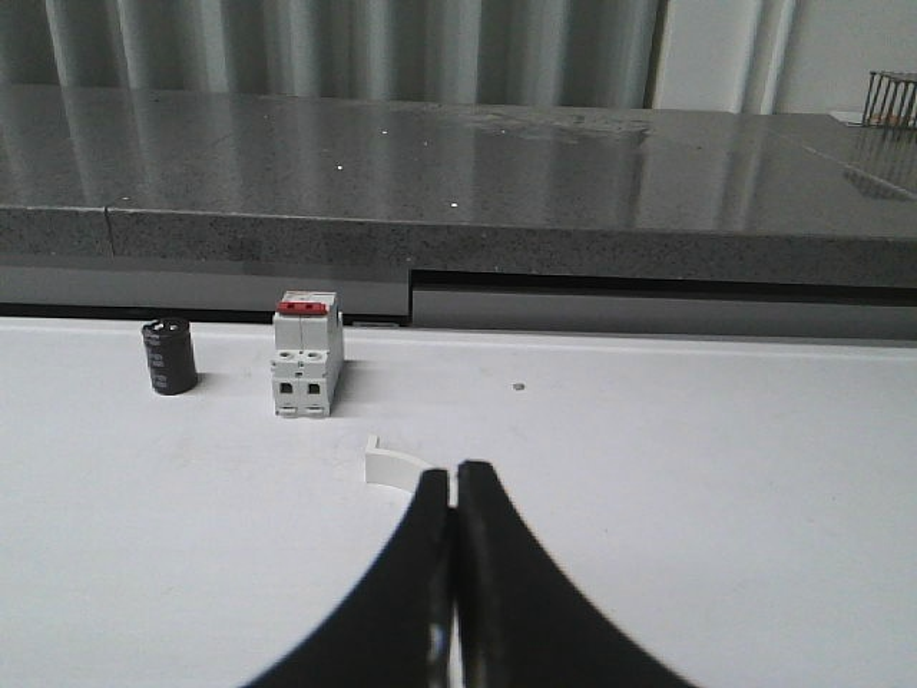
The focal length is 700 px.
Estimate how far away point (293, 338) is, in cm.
45.7
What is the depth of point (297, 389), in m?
0.457
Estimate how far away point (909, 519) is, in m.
0.398
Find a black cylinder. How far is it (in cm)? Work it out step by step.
Pixel: (166, 336)
Edge pixels: (163, 319), (178, 394)
Size in the image = √((178 - 163)² + (394 - 319)²) = 76 px
True size ≈ 5.2 cm
Depth = focal length × true size / size in the image = 700 × 5.2 / 76 = 47.9 cm
